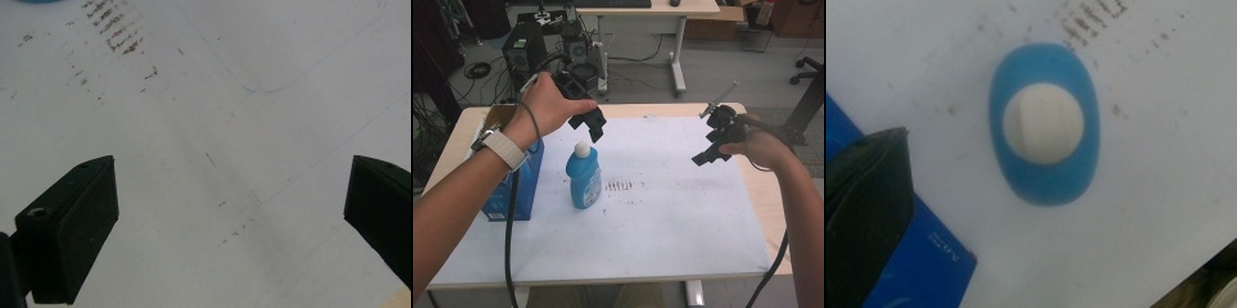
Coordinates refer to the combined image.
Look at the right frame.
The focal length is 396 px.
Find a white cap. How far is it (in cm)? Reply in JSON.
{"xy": [1043, 123], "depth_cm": 15.5}
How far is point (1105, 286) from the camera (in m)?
0.368
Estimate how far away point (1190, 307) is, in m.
0.493
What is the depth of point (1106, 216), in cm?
36.0
